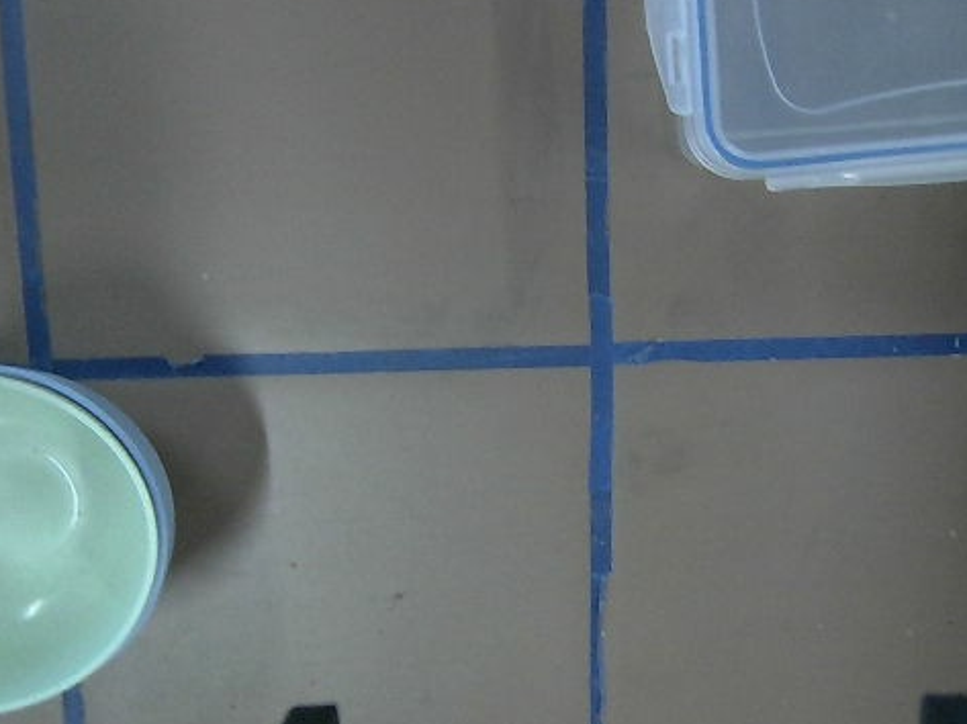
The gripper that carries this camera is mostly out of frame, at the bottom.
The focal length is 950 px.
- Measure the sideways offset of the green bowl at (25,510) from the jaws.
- 24.6 cm to the left
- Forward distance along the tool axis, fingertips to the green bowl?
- 25.5 cm
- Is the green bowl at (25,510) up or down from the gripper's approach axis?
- down
